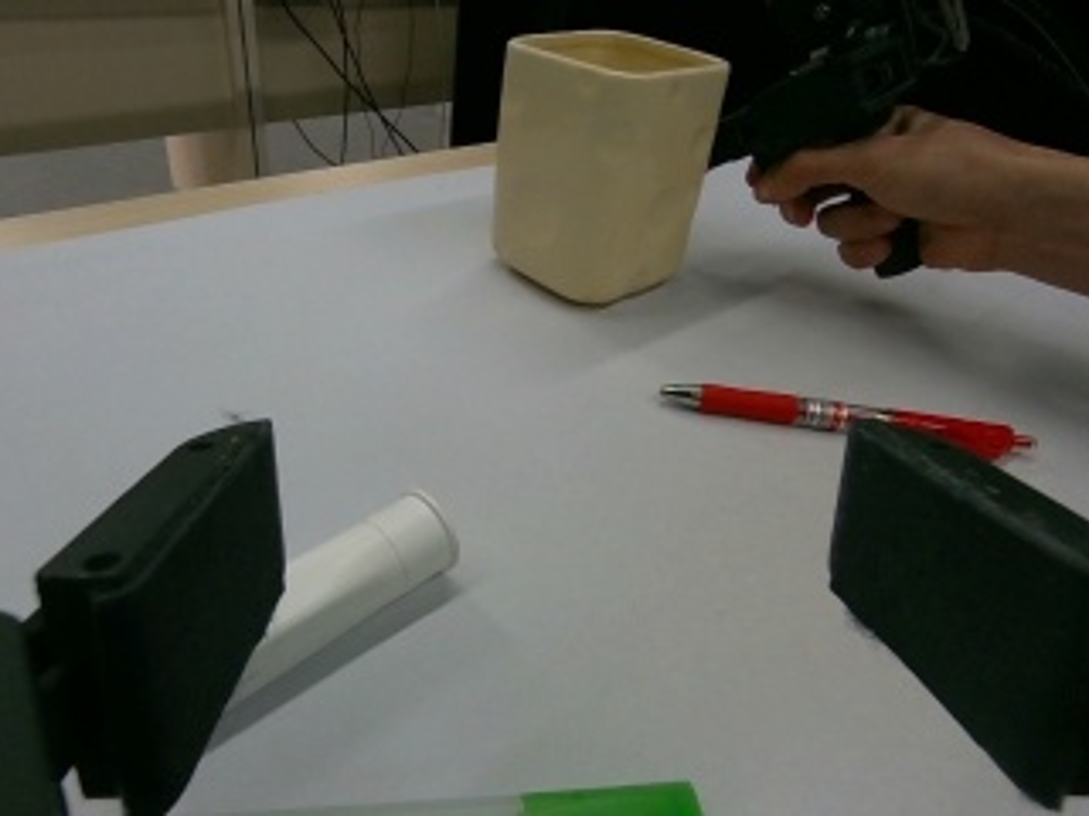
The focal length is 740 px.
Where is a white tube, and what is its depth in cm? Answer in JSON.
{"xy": [393, 552], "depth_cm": 20.4}
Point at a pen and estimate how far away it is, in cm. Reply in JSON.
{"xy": [764, 406], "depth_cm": 30.0}
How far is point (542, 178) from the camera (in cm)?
35.2
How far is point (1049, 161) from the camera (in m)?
0.306
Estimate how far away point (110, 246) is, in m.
0.387
